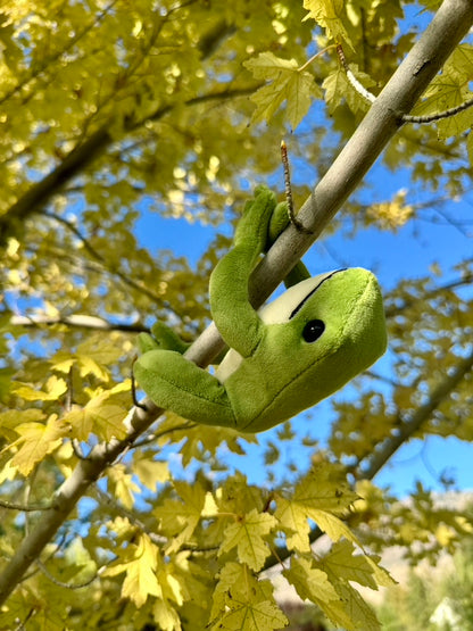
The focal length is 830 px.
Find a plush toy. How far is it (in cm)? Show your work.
Location: (268, 341)
Edges: (150, 396), (378, 287)
Size in the image = √((378 - 150)² + (396 - 287)²) = 253 px
Physical size ≈ 13.0 cm
Depth = focal length × physical size / size in the image = 830 × 13.0 / 253 = 42.6 cm
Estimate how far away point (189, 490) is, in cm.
54.5
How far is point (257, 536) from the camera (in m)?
0.484
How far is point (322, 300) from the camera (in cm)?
41.7
